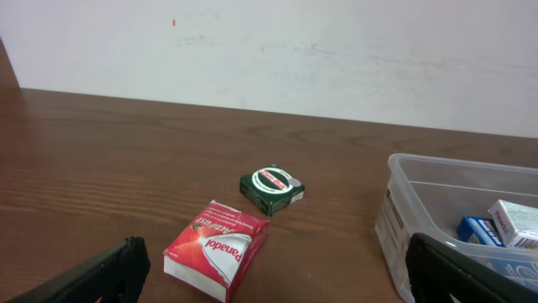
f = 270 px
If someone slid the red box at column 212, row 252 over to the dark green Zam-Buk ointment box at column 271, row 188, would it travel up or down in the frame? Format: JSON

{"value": "up"}

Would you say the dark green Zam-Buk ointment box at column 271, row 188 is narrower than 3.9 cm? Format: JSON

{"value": false}

